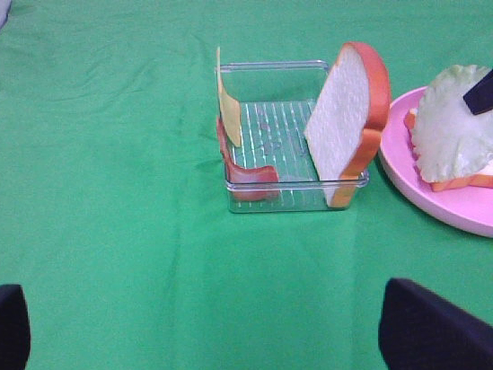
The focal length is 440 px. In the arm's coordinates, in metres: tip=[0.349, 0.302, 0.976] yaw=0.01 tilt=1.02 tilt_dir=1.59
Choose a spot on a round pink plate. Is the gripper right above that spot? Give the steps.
Round pink plate: at (466, 208)
Going straight down, the gripper lands: below the image
Gap right in the image ~ 0.261 m
Gap up in the image ~ 0.210 m
Image right, in the arm's axes = (cos(yaw), sin(yaw)) = (cos(0.01), sin(0.01)) = (1.000, 0.010)
Image up, in the arm's axes = (-sin(yaw), cos(yaw)) = (-0.010, 1.000)
Move = gap right * image right + gap up * image up = 0.261 * (1.000, 0.010) + 0.210 * (-0.010, 1.000) = (0.259, 0.213) m
New position = tip + move = (0.349, 0.302) + (0.259, 0.213) = (0.608, 0.515) m
Length of the move = sqrt(0.259**2 + 0.213**2) = 0.335 m
Lined up (within 0.02 m)? 0.335 >= 0.02, so no
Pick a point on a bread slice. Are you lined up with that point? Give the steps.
Bread slice: at (350, 114)
Going straight down, the gripper lands: below the image
Gap right in the image ~ 0.133 m
Gap up in the image ~ 0.251 m
Image right, in the arm's axes = (cos(yaw), sin(yaw)) = (cos(0.01), sin(0.01)) = (1.000, 0.010)
Image up, in the arm's axes = (-sin(yaw), cos(yaw)) = (-0.010, 1.000)
Move = gap right * image right + gap up * image up = 0.133 * (1.000, 0.010) + 0.251 * (-0.010, 1.000) = (0.130, 0.252) m
New position = tip + move = (0.349, 0.302) + (0.130, 0.252) = (0.479, 0.554) m
Length of the move = sqrt(0.130**2 + 0.252**2) = 0.284 m
Lined up (within 0.02 m)? 0.284 >= 0.02, so no
